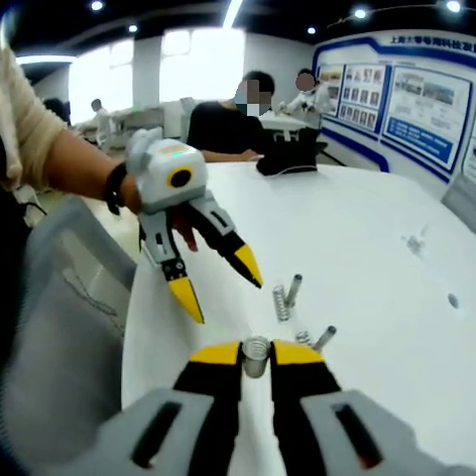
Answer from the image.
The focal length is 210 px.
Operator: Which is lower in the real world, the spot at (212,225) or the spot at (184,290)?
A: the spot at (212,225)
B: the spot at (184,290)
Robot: B
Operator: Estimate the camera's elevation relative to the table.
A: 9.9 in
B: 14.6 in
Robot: A
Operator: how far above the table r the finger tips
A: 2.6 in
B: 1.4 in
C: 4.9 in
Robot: C
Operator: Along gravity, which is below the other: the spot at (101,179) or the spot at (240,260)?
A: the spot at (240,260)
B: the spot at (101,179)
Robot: A
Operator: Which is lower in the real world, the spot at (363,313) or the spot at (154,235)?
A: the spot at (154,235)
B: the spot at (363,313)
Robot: B
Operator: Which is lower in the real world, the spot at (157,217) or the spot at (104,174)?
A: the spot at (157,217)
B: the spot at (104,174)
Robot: A
